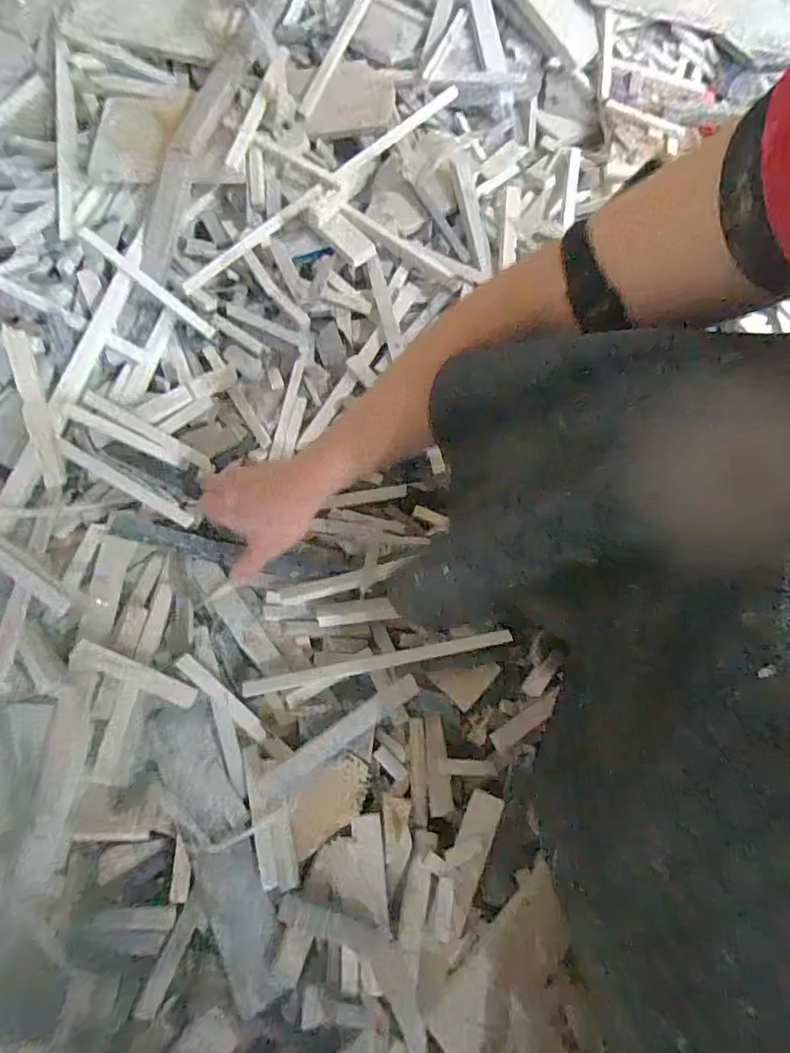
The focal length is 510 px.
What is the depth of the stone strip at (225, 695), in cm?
48.4
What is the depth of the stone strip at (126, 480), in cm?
54.2
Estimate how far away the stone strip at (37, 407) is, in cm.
53.0
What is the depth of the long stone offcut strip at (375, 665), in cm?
51.7
